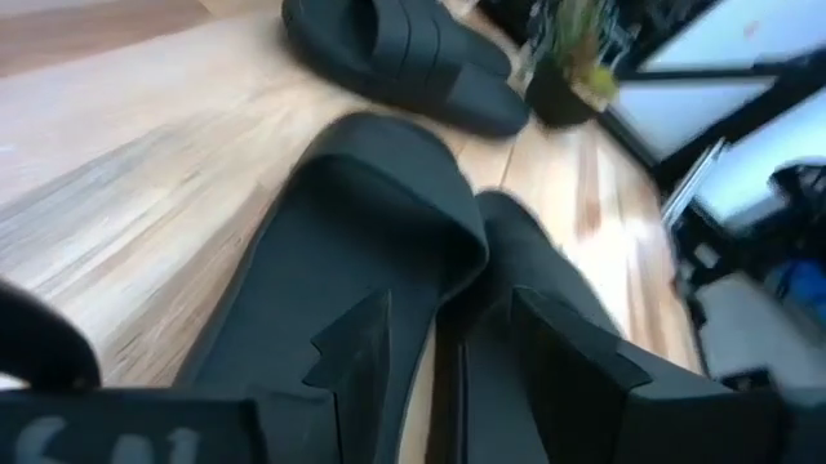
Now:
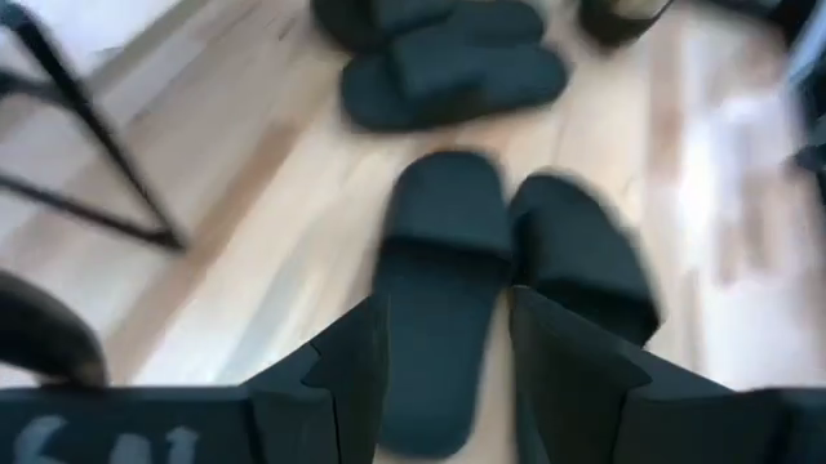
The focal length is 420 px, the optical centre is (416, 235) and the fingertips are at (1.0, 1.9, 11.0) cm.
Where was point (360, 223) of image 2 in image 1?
[261, 155]
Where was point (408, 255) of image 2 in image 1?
[324, 210]
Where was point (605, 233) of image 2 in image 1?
[570, 270]
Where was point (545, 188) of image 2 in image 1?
[506, 205]
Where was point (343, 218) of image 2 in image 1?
[239, 138]
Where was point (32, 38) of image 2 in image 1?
out of view
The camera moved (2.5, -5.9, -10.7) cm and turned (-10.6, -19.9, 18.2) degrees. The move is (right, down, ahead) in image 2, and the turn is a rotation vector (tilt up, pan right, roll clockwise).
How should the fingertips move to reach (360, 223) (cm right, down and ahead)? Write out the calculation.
Match in image 1: (261, 155)
Lens distortion: small
Without the rotation = (261, 155) rotated by (10.6, 19.9, -18.2) degrees = (380, 110)
Shift in y = 110 - 223 = -113 px
Pixels from centre = 110 - 235 = -125 px
Depth = (focal length · move down - pixels from centre · move ahead) / shift = (420 · (-5.9) - (-125) · (-10.7)) / (-113) = (-2478 - 1337.5) / (-113) = -3815.5 / (-113) = 33.8 cm
Right of the camera = (x - centre x) · depth / focal length = (360 - 416) · 33.8 / 420 = -4.5 cm
Down from the camera = (y - centre y) · depth / focal length = (223 - 235) · 33.8 / 420 = -1.0 cm
From the fingertips = (right, down, depth) - fingertips = (-4.5, -1.0, 33.8) - (1.0, 1.9, 11.0) = (-5.5, -2.9, 22.8) cm
Between the fingers? no
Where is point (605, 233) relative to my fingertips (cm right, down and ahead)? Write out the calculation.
Match in image 1: (570, 270)
Lens distortion: small
Without the rotation = (570, 270) rotated by (10.6, 19.9, -18.2) degrees = (761, 102)
Shift in x = 761 - 605 = 156 px
Pixels from centre = 761 - 416 = 345 px
Depth = (focal length · move right - pixels from centre · move ahead) / shift = (420 · 2.5 - 345 · (-10.7)) / 156 = (1050 - (-3691.5)) / 156 = 4741.5 / 156 = 30.4 cm
Right of the camera ≈ 13.9 cm
Down from the camera ≈ -0.1 cm
From the fingertips = (right, down, depth) - fingertips = (13.9, -0.1, 30.4) - (1.0, 1.9, 11.0) = (12.9, -2.0, 19.4) cm
Between the fingers? no
